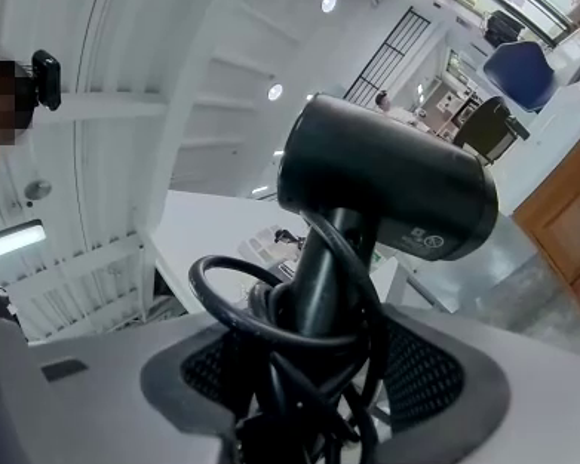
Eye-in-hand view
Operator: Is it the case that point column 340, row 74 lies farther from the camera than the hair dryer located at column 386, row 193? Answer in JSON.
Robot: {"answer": true}
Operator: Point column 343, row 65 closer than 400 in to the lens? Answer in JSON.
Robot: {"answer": true}
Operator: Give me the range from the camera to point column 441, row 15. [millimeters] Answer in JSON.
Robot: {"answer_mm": 3076}
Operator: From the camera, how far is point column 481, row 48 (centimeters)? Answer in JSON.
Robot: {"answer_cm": 301.5}
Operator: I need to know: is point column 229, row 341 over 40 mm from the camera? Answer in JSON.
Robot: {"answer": true}
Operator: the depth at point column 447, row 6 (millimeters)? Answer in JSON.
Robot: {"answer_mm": 2618}
